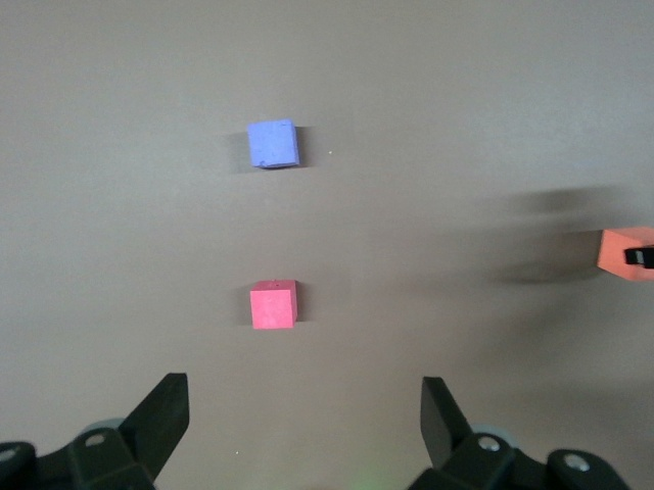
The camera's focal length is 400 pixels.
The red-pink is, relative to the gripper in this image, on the left.
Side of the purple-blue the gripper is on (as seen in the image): right
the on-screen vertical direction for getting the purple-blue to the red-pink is down
